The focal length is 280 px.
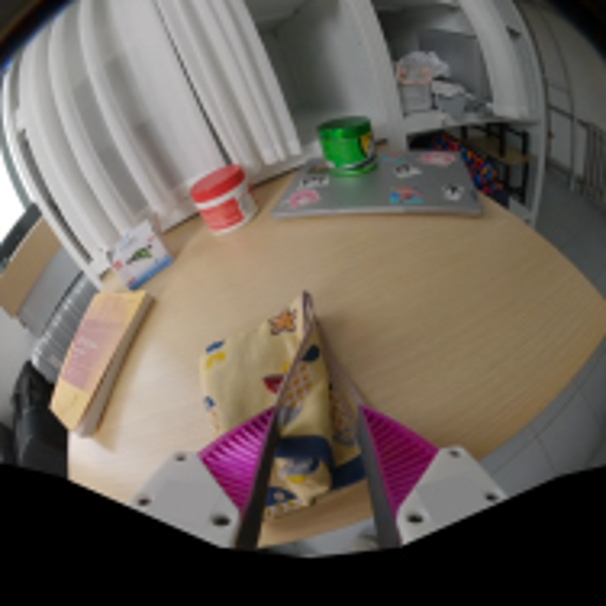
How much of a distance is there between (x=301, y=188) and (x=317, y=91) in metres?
0.555

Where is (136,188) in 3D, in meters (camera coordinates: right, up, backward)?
(-0.318, 0.217, -0.436)

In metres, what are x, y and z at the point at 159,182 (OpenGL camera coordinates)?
(-0.263, 0.220, -0.432)

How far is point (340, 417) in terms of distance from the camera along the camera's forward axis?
0.659ft

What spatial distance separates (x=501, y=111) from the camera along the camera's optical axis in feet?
1.432

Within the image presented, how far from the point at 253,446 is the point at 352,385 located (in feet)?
0.409

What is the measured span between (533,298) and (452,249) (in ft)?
0.363

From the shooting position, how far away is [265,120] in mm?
417

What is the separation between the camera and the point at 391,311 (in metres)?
0.259

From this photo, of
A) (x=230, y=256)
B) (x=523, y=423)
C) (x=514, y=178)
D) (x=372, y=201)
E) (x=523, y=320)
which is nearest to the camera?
(x=523, y=423)

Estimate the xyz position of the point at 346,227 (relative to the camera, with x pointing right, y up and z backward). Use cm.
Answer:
(5.8, 10.2, -36.6)

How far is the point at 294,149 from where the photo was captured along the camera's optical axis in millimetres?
478

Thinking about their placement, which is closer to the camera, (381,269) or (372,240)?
(381,269)

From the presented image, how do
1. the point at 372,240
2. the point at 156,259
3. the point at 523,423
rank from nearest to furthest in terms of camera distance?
the point at 523,423 → the point at 372,240 → the point at 156,259

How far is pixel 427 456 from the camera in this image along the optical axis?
0.303ft

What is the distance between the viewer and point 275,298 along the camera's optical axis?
316 millimetres

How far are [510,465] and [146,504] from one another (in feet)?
3.277

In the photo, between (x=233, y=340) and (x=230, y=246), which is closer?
(x=233, y=340)

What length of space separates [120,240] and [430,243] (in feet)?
1.542

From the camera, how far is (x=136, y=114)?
1.142ft

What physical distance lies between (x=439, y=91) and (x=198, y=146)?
59.4 centimetres

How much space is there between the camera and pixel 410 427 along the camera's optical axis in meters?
0.185

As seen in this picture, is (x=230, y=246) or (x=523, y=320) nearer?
(x=523, y=320)
